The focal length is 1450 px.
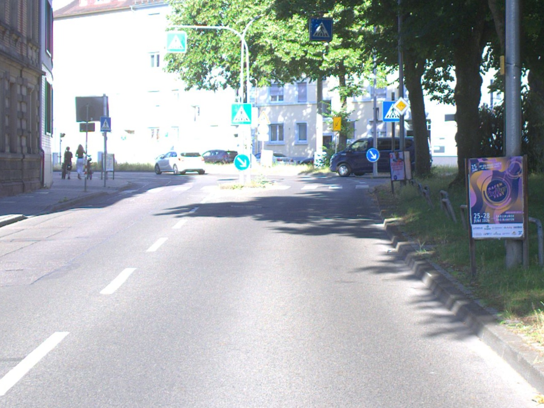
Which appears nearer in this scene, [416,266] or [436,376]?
[436,376]

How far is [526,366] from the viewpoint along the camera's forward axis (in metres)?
9.88

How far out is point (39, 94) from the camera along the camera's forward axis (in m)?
47.2

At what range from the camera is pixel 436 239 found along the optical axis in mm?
21234

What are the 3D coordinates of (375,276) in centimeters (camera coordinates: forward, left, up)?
(1672, -119, -83)

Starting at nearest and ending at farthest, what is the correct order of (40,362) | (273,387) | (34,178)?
(273,387) → (40,362) → (34,178)

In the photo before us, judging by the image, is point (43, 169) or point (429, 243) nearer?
point (429, 243)

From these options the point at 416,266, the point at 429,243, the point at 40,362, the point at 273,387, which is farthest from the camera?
the point at 429,243

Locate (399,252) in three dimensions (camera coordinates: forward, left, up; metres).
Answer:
(20.57, -1.81, -0.68)

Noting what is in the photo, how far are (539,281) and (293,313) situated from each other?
2.36 m

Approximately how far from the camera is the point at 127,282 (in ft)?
50.4

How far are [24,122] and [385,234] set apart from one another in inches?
908

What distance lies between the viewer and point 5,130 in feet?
134

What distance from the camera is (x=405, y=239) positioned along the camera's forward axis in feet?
76.2

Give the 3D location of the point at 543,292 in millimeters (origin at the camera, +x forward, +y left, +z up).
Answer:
(13045, -2451, -790)

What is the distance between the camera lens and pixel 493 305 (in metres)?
12.7

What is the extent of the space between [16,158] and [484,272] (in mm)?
28958

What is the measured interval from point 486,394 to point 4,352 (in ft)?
11.9

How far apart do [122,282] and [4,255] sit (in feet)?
16.3

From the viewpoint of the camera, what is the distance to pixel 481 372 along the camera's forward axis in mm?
9881

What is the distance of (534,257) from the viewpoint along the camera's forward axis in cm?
1532

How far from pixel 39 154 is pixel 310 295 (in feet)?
111

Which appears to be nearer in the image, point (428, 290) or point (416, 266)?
point (428, 290)
